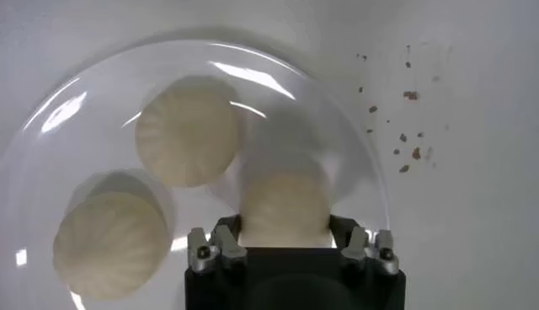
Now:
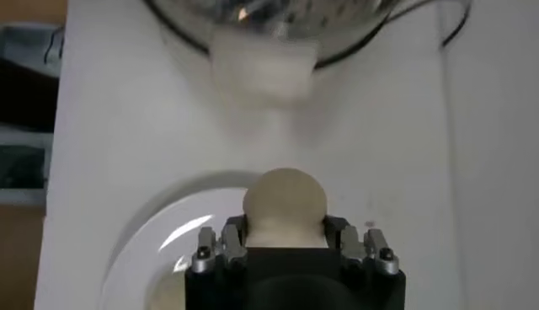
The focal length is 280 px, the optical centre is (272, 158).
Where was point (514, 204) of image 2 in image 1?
out of view
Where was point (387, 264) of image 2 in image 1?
on the gripper
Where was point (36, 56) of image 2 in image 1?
out of view
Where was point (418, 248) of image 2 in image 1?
[490, 124]
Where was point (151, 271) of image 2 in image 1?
[70, 189]
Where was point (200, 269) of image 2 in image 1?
on the gripper
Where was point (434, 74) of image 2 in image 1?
out of view
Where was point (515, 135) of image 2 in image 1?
out of view
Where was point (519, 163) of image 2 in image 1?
out of view
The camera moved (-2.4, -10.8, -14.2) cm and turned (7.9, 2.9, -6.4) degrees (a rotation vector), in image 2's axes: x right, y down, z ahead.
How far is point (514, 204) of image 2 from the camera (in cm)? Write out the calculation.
In image 1: out of view, so can't triangulate
Depth by eye ≈ 35.5 cm
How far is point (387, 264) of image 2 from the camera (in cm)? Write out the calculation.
In image 1: it moves with the camera, so can't triangulate
Depth by eye ≈ 14.7 cm
